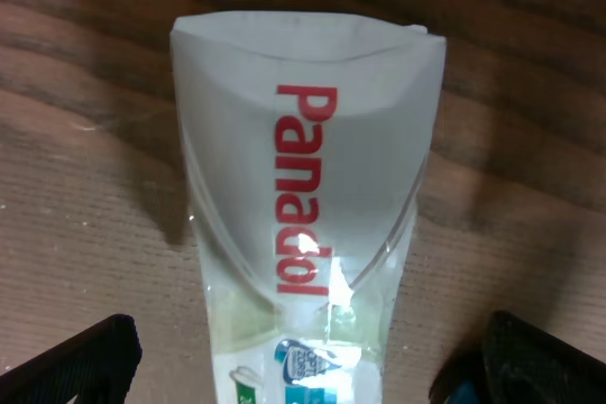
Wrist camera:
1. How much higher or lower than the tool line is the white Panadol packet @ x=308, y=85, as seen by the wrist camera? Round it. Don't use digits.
Six centimetres up
